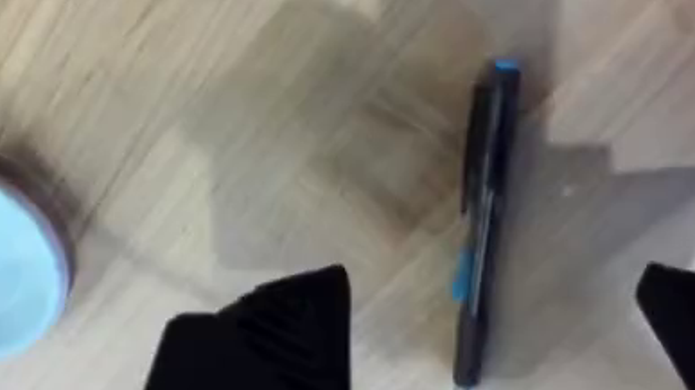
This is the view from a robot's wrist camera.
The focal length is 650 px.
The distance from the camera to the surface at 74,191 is 24.1 cm.
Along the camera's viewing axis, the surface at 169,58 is 22.5 cm out.
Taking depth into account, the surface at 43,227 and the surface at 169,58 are 7.5 cm apart.
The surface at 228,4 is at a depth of 21.9 cm.
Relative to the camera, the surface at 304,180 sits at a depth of 24.0 cm.
